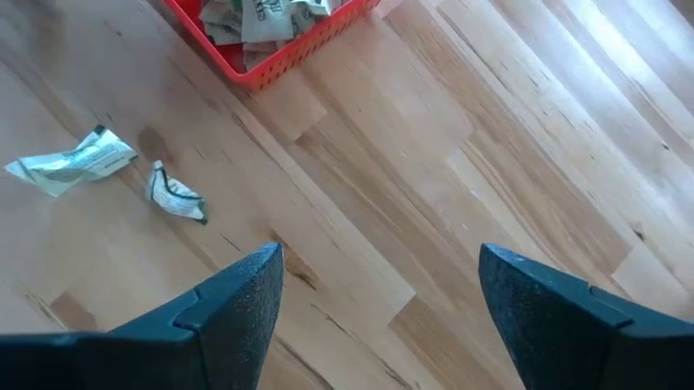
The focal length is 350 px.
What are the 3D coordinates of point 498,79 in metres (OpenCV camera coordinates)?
(0.123, -0.099, 0.297)

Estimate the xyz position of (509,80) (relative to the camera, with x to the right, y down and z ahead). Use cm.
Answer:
(13.3, -9.9, 29.9)

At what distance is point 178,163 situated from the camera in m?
0.24

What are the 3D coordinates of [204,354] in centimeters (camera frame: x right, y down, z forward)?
(-2.6, 2.7, 6.1)

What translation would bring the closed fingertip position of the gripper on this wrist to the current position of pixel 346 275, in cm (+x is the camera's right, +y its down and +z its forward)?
(-1.5, 3.8, 14.4)

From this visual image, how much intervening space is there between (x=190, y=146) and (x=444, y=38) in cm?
21.8

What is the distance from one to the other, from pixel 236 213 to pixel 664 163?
37.2cm

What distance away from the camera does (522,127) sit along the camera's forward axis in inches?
11.62

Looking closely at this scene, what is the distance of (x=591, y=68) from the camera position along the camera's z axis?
0.32 metres

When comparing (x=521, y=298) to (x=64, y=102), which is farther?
(x=64, y=102)

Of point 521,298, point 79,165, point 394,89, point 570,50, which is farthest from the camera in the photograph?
point 570,50

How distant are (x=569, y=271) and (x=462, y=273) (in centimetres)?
9.5

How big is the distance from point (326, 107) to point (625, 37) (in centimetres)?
29.3

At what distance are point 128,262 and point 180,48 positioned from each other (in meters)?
0.15

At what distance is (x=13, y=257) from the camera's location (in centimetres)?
21.6

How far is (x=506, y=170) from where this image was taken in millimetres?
287

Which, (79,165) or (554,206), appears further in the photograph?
(554,206)

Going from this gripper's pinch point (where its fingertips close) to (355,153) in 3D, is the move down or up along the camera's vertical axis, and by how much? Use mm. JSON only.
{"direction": "up", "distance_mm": 51}

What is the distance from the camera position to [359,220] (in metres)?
0.26

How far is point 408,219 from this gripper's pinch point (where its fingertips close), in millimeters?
161

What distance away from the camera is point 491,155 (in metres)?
0.29

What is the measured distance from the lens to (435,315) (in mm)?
261

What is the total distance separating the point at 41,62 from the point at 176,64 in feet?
0.28

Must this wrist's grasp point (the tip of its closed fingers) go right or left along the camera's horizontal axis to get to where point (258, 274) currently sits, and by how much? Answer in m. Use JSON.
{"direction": "left", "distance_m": 0.033}

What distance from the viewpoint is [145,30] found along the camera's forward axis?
0.25m

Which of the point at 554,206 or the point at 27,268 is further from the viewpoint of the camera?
the point at 554,206

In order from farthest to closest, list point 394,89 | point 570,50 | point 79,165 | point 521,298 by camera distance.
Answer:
point 570,50 > point 394,89 > point 79,165 > point 521,298
